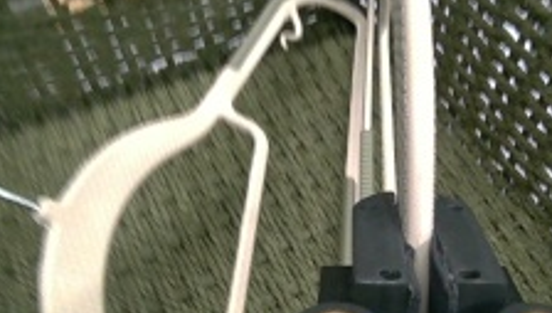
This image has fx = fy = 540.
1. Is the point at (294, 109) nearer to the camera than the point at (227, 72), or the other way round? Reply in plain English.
That's the point at (227, 72).
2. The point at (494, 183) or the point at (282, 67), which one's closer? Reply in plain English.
The point at (494, 183), it seems.
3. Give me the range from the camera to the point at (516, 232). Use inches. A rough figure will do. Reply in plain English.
About 10 in.
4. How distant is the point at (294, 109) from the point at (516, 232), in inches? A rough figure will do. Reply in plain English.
roughly 6 in
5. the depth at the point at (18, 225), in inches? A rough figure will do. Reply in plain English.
It's roughly 11 in from the lens.
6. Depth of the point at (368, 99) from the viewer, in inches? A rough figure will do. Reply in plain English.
12 in, roughly.
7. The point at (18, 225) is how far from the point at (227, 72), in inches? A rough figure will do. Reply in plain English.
Close to 5 in.
